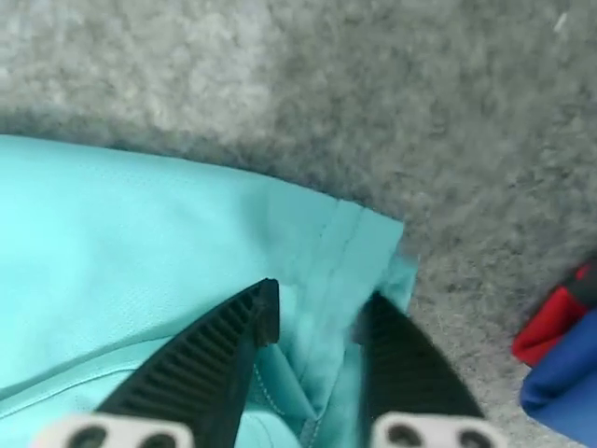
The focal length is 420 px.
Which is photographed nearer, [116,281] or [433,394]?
[433,394]

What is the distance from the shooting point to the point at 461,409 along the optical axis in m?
0.081

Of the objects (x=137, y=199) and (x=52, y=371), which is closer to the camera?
(x=137, y=199)

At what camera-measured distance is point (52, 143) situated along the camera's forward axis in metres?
0.109

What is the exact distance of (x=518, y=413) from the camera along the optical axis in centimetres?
15.8

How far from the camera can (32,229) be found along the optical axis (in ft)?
0.377

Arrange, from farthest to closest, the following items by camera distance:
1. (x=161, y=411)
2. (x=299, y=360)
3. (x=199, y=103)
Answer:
(x=299, y=360)
(x=199, y=103)
(x=161, y=411)

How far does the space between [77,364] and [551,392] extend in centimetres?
14.6

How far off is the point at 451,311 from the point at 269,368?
2.40 inches

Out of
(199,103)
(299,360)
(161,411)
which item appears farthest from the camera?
(299,360)

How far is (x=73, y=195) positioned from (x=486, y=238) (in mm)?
115

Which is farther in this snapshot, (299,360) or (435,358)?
(299,360)

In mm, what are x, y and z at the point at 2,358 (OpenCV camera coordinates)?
(-98, 43, 135)

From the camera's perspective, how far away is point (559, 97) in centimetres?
10.3

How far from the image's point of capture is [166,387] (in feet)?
0.285

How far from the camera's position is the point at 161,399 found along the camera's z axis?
0.275ft

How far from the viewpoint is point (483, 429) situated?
7.5 centimetres

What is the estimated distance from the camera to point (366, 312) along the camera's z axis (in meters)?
0.116

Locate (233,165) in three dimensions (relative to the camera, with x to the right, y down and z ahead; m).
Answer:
(-0.020, -0.016, 0.114)

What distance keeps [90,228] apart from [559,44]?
0.126 meters

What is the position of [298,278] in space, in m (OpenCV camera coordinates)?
(-0.003, 0.016, 0.123)
